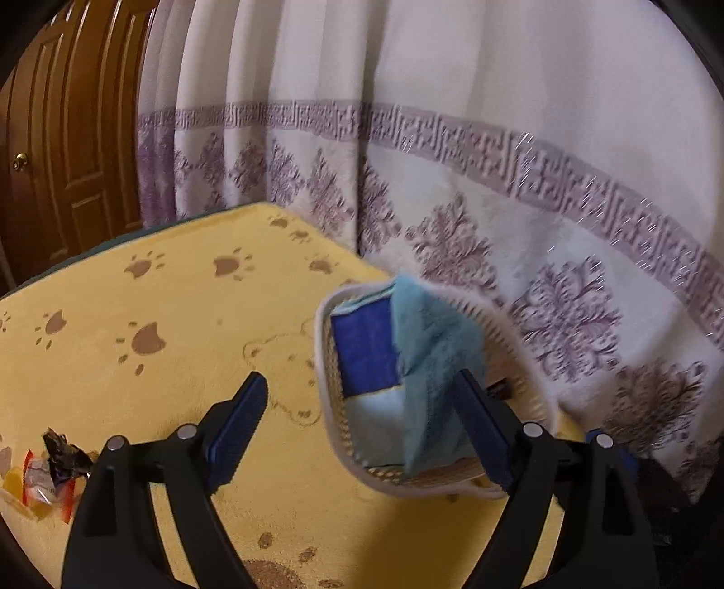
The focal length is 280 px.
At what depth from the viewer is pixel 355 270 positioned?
0.369 meters

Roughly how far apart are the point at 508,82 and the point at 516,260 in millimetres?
148

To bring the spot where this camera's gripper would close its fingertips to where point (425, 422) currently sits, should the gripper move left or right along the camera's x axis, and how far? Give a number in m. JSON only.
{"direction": "right", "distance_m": 0.034}

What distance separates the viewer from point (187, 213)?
57.1 cm

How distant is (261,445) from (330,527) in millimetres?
78

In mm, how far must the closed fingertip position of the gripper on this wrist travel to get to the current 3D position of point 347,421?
50

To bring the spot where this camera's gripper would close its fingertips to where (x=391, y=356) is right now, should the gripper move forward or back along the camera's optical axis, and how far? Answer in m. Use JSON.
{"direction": "forward", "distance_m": 0.037}

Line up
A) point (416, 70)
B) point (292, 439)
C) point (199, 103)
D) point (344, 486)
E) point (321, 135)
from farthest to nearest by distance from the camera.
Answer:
point (199, 103) > point (321, 135) > point (416, 70) > point (292, 439) > point (344, 486)

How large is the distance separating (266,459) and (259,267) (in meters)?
0.238

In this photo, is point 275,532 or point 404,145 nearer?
point 275,532

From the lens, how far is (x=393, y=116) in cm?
26.8

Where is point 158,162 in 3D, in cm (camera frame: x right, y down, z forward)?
(-58.0, -39.3, 57.4)

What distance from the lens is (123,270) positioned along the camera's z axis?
0.277 metres

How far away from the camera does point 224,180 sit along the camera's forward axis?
1.602 ft

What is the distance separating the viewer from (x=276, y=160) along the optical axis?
46.0cm

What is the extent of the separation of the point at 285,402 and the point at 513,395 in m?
0.182

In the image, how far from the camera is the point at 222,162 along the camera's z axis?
597 millimetres

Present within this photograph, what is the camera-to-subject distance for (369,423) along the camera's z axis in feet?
0.518

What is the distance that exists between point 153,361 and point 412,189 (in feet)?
1.065

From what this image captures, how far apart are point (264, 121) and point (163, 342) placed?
1.526 feet

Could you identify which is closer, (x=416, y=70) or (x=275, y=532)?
(x=275, y=532)

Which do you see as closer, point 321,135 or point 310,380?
point 310,380

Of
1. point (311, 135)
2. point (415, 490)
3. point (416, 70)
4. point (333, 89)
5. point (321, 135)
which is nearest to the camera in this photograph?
point (415, 490)

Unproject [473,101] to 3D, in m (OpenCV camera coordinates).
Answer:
(0.101, -0.176, 0.188)

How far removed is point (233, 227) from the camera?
1.330 ft

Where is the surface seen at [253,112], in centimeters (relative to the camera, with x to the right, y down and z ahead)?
(-20.8, -36.4, 42.5)

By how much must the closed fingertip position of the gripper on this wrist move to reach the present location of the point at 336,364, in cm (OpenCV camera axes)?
(-1.5, 0.8, 4.9)
